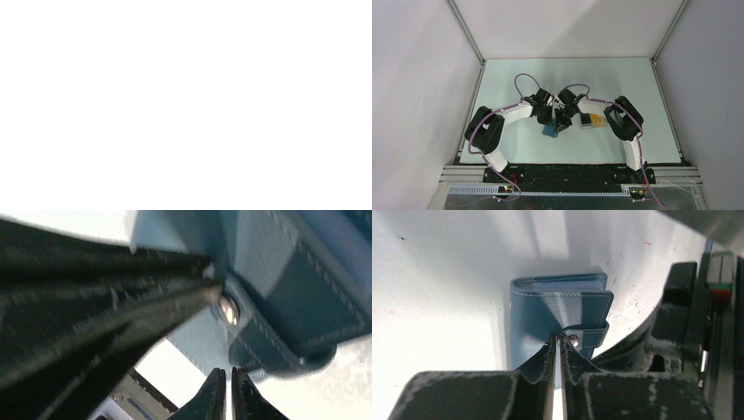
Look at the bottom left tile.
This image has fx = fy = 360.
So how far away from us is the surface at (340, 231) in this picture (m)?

approx. 0.081 meters

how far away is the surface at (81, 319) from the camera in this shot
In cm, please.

approx. 7.5 centimeters

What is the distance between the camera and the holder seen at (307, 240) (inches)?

approx. 3.2 inches

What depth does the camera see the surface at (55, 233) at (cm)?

approx. 8.6 centimeters

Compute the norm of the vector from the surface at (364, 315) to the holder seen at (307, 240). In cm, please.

approx. 2.2 centimeters

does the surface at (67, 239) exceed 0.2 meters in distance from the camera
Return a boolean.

false

